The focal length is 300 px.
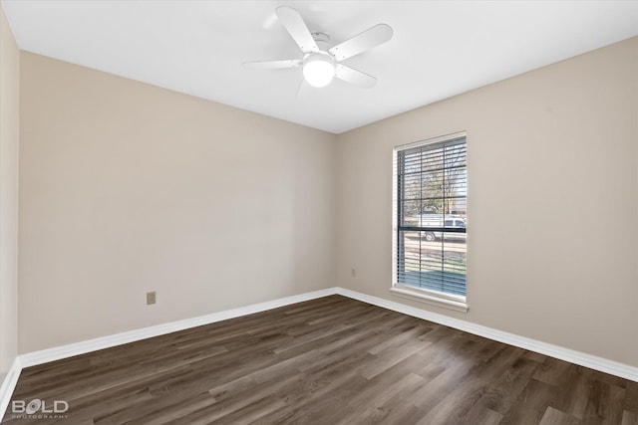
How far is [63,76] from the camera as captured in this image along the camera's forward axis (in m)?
2.50

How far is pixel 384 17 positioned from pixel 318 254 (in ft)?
10.2

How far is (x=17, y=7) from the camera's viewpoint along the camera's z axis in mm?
1888

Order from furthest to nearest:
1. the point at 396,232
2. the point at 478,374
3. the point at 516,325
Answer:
the point at 396,232, the point at 516,325, the point at 478,374

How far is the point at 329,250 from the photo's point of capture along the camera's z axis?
4.53 m

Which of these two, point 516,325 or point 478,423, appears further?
point 516,325

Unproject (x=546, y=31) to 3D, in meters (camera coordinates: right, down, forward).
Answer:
(1.60, -1.27, 2.09)

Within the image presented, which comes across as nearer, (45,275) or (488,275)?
(45,275)

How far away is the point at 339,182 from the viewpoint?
4586 millimetres

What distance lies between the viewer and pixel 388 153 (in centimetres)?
392

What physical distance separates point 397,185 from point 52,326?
12.3 feet

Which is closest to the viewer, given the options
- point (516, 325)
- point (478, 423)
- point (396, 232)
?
point (478, 423)

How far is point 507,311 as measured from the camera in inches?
110

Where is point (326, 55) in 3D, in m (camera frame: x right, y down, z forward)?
(0.05, -1.08, 2.05)

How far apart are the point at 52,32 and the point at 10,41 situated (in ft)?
0.88

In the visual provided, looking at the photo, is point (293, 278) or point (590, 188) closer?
point (590, 188)

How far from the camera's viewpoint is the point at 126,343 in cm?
273

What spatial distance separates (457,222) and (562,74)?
1.57 metres

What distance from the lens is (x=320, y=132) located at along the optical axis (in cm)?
445

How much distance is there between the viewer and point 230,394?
1.98m

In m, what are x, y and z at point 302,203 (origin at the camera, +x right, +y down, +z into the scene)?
(-0.23, -0.13, 4.20)

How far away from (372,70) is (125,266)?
2878 millimetres

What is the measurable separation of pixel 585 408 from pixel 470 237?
1.57m
